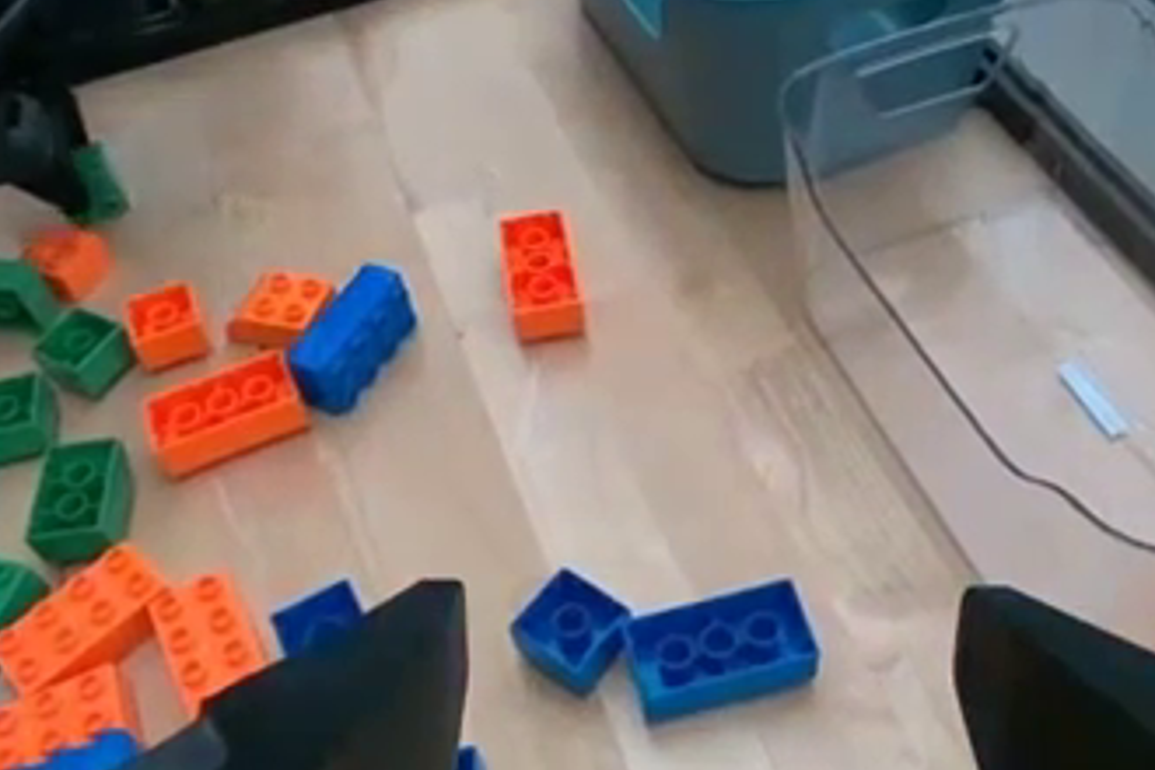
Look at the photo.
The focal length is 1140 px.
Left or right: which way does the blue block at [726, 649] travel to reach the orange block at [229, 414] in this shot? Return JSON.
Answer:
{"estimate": "left"}
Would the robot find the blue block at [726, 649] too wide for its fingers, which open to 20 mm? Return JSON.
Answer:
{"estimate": true}
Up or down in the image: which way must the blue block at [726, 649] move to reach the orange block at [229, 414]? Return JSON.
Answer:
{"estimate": "up"}
